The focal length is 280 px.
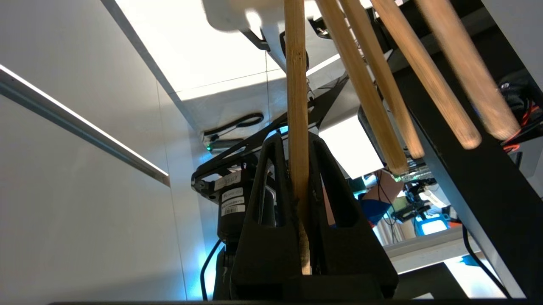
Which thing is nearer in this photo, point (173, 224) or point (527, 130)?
point (527, 130)

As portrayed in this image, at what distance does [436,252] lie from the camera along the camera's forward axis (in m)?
0.796

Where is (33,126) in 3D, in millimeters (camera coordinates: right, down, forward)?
(-297, -40, 338)

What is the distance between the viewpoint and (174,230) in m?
0.690

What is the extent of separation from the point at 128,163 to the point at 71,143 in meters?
0.154

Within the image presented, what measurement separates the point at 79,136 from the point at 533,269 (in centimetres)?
53.5

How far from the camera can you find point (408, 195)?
6.422 feet

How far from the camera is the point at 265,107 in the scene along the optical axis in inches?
48.67

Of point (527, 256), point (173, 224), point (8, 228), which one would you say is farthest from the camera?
point (173, 224)

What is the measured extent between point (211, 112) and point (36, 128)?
84.9cm

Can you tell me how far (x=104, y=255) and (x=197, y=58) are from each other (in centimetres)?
68.1

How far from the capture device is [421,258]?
81.8 cm

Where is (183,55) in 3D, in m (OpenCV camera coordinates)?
(-0.283, -0.330, 0.875)

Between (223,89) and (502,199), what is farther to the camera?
(223,89)

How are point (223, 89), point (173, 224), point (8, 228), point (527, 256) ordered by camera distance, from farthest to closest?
point (223, 89) > point (173, 224) > point (8, 228) > point (527, 256)

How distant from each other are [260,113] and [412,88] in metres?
1.023

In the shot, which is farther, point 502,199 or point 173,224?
point 173,224

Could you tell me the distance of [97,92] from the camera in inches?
19.84

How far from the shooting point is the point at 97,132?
0.469m

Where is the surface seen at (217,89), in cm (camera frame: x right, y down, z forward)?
(-20.4, -26.5, 104.7)

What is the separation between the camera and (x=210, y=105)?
1.129 meters

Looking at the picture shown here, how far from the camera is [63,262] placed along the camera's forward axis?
1.095 feet

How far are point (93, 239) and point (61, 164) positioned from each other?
0.380 feet
